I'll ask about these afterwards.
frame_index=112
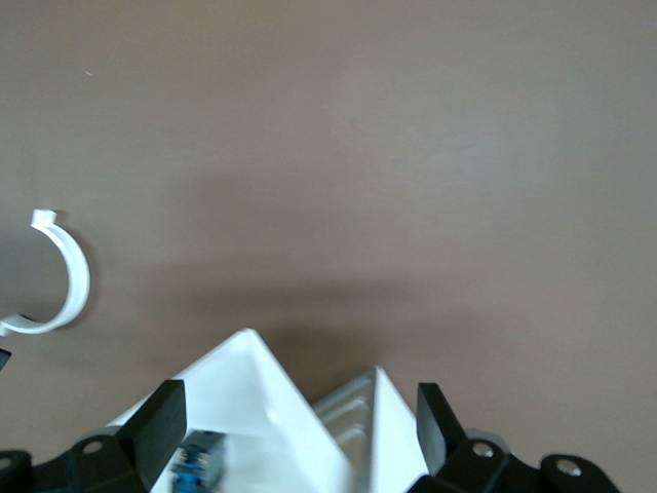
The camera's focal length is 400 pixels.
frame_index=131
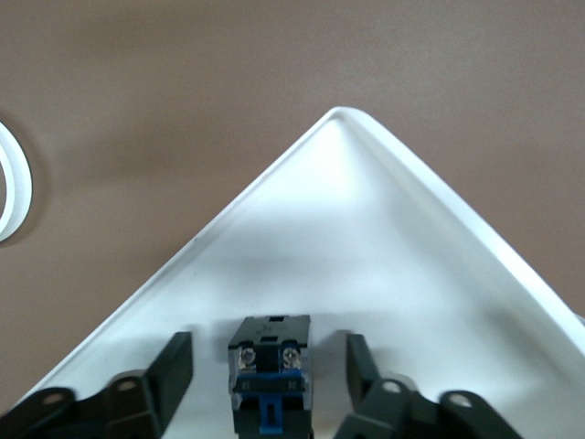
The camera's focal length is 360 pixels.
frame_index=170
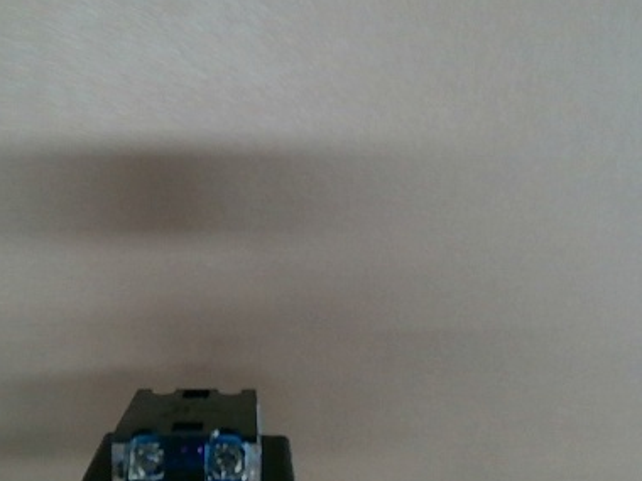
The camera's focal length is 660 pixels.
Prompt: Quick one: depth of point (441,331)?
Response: Roughly 9.3 inches.

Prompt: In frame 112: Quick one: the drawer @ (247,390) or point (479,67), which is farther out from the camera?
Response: Point (479,67).

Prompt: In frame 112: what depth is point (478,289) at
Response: Roughly 18.9 inches.

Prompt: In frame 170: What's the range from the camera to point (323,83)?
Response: Roughly 8.3 inches.

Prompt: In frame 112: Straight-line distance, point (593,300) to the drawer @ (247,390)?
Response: Roughly 16.0 inches.

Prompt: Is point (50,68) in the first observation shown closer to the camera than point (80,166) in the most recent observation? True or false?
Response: False.

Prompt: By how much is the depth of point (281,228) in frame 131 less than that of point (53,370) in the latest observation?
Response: 1.8 inches.

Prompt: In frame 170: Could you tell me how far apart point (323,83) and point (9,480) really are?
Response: Roughly 6.7 inches.

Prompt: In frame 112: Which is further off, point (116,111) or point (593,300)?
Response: Point (116,111).

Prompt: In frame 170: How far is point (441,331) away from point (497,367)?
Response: Roughly 1.0 inches.

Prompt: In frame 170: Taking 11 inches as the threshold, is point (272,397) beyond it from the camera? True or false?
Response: False.

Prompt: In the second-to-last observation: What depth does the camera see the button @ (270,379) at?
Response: Roughly 5.0 inches.

